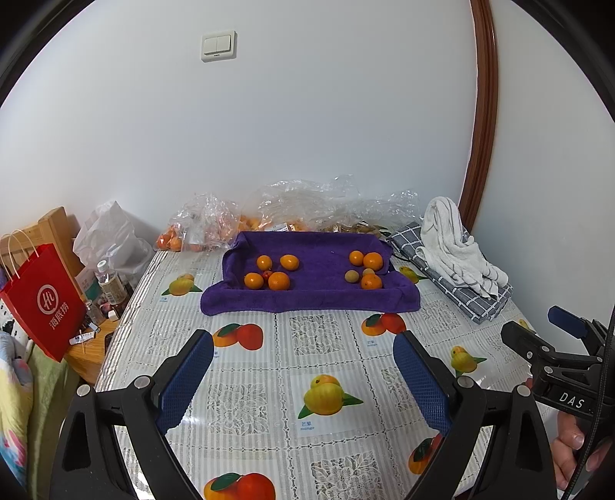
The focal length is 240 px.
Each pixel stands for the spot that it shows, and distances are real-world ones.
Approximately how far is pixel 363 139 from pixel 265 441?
0.68 meters

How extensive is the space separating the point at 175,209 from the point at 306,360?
0.57 metres

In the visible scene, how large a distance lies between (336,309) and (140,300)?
1.270 ft

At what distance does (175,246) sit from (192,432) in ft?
1.42

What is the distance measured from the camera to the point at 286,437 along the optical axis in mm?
228

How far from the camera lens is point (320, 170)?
59.9cm

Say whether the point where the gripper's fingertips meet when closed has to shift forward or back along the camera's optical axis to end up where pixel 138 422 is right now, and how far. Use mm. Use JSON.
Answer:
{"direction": "back", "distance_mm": 85}

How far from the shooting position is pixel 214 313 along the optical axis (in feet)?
1.25

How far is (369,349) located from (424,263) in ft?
0.88

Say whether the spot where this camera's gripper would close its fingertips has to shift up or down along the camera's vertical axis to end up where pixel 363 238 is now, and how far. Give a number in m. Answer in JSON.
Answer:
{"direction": "up", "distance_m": 0.104}

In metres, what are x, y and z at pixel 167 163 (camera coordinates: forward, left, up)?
(0.533, 0.380, 0.287)

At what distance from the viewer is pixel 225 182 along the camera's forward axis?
590 millimetres

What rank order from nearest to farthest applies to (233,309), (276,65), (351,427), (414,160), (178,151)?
(351,427) → (233,309) → (276,65) → (178,151) → (414,160)

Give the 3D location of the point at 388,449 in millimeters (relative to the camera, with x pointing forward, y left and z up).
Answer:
(211, -103, -224)

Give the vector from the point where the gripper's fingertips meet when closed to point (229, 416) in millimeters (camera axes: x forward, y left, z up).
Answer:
(113, 93, -154)

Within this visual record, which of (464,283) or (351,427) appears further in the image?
(464,283)

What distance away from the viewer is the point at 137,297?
1.298ft

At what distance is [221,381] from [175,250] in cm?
37.4

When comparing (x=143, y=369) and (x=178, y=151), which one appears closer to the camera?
(x=143, y=369)

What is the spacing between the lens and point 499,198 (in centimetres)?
53.1

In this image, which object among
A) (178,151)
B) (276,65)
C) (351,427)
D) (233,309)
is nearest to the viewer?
(351,427)

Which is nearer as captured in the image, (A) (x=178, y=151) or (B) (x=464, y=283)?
(B) (x=464, y=283)

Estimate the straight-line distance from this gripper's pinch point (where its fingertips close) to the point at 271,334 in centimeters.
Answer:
24.7

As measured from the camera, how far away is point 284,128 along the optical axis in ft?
1.73

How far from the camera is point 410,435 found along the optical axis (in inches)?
8.77

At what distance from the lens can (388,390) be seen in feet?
0.93

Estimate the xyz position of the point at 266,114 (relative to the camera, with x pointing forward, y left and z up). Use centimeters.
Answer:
(49.8, 9.4, 38.2)
